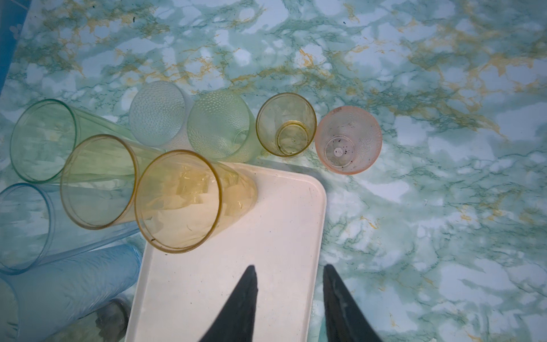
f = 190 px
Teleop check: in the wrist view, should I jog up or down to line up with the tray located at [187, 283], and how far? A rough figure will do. 20 centimetres down.
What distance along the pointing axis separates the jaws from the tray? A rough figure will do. About 13 centimetres.
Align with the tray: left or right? Left.
